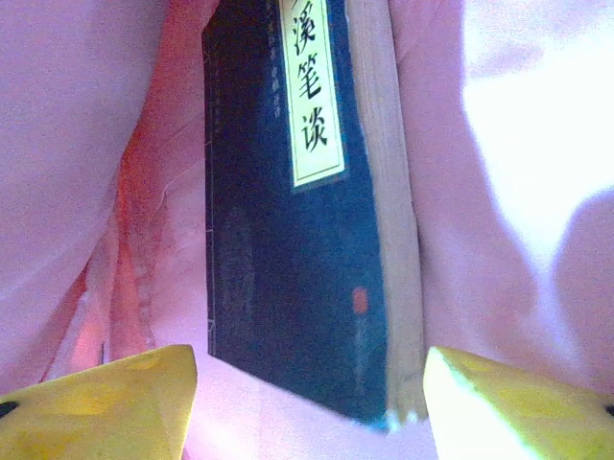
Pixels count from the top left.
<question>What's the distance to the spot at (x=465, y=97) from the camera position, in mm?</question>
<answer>105 mm</answer>
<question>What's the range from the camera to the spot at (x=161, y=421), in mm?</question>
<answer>75 mm</answer>
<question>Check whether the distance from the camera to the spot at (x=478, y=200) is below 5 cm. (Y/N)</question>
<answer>N</answer>
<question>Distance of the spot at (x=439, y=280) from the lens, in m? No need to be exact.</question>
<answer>0.12 m</answer>
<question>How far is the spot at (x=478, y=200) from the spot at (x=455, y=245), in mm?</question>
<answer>15 mm</answer>
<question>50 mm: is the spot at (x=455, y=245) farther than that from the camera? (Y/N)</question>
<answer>Y</answer>
